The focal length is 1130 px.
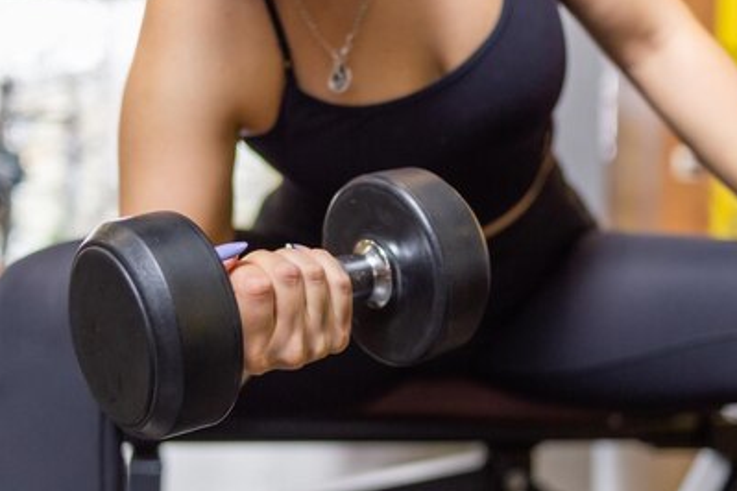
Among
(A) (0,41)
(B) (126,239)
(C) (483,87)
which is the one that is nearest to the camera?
(B) (126,239)

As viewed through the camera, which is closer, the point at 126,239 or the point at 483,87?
the point at 126,239

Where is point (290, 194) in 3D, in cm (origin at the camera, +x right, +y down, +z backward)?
(-6, -4, -84)

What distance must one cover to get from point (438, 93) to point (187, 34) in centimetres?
18

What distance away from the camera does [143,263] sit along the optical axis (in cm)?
50

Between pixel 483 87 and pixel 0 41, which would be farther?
pixel 483 87

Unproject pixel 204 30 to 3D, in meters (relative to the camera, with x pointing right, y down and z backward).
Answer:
(-0.10, -0.13, -0.70)

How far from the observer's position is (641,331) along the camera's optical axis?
0.87 m

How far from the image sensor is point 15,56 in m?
0.69

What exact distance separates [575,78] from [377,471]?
37.2 inches

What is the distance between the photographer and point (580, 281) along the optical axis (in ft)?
2.98

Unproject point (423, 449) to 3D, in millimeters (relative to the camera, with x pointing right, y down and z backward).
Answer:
(134, 494, -2727)

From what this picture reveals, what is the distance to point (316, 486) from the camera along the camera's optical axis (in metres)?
2.12

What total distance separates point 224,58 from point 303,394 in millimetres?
282

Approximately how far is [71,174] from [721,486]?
2.33 ft

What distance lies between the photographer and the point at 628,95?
9.15 ft

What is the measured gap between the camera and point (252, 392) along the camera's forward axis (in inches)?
33.4

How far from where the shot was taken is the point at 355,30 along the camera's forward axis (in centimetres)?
74

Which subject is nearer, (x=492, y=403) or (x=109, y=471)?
(x=109, y=471)

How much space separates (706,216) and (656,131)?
290mm

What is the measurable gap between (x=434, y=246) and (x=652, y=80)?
409 millimetres

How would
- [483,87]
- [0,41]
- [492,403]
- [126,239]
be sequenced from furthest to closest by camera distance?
[492,403] > [483,87] > [0,41] > [126,239]

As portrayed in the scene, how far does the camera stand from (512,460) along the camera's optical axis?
1135 mm
